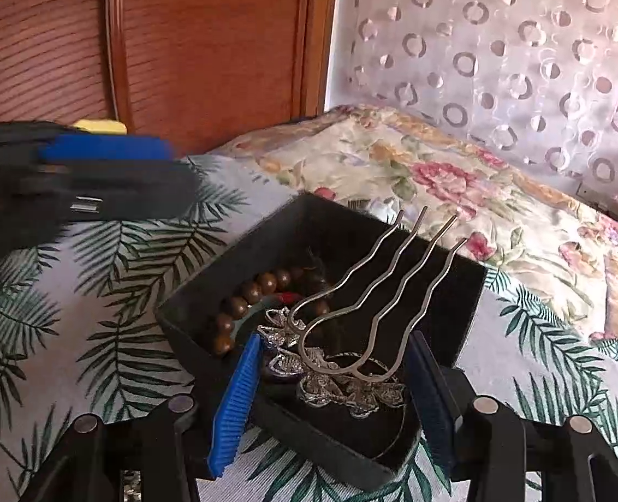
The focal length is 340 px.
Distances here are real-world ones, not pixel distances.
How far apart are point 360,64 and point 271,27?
1164 mm

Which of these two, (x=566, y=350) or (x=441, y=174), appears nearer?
(x=566, y=350)

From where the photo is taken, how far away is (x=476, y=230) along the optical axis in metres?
0.765

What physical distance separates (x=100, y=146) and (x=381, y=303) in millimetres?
178

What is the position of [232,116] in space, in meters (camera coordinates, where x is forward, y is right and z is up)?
(1.033, -0.259, 0.444)

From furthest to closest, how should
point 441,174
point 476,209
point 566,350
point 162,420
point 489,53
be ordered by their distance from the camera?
point 489,53
point 441,174
point 476,209
point 566,350
point 162,420

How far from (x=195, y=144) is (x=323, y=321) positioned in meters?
0.936

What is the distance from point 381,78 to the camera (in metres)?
1.885

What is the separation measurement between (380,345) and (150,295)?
0.535ft

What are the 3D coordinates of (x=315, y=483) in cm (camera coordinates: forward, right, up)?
(13.6, 0.1, -11.3)

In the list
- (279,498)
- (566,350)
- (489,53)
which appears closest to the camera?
(279,498)

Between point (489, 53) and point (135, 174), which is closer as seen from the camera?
point (135, 174)

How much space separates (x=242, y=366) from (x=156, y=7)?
917 millimetres

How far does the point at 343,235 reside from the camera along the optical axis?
0.697ft

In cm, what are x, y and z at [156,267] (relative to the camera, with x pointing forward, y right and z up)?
(24.5, -12.0, -1.3)

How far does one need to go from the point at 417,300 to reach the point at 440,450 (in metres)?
0.132

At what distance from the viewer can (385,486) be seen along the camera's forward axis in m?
0.133

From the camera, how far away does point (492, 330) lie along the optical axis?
20.6 cm

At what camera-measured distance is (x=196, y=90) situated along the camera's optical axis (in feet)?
2.854

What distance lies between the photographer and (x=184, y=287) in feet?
0.515

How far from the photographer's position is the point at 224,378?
0.090m

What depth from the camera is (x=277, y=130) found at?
1.042m

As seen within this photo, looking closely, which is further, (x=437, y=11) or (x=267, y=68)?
(x=437, y=11)
